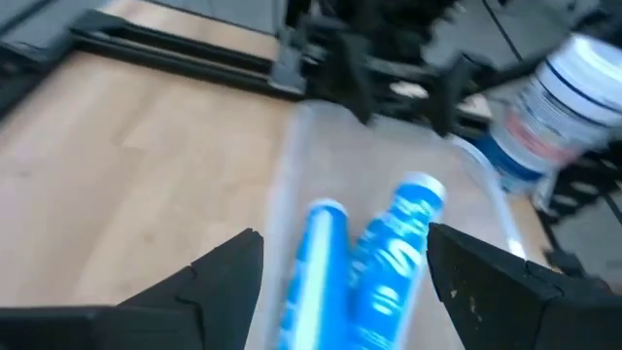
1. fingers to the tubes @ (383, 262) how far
About 0.180 m straight-line.
